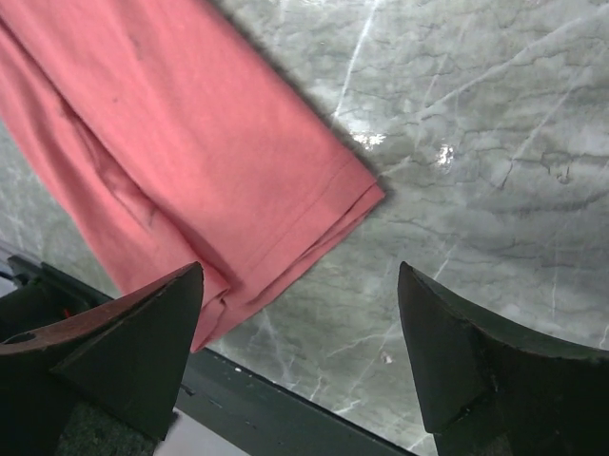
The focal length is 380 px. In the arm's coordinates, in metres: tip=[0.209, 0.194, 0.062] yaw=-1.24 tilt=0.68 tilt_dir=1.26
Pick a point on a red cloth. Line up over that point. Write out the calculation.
Red cloth: pixel (181, 154)
Where the gripper would land: (355, 224)
Gap right in the picture ≈ -0.120 m
Gap up in the picture ≈ 0.017 m
Picture right, in the arm's axes = (cos(yaw), sin(yaw)) = (cos(-1.24), sin(-1.24)) = (0.325, -0.946)
Picture up, in the arm's axes = (-sin(yaw), cos(yaw)) = (0.946, 0.325)
Move = gap right × picture right + gap up × picture up = -0.120 × (0.325, -0.946) + 0.017 × (0.946, 0.325) = (-0.023, 0.119) m
Goal = tip + move = (0.209, 0.194) + (-0.023, 0.119) = (0.186, 0.313) m
Distance to move = √((-0.023)² + 0.119²) = 0.121 m
Already lined up (within 0.02 m)? 0.121 ≥ 0.02, so no
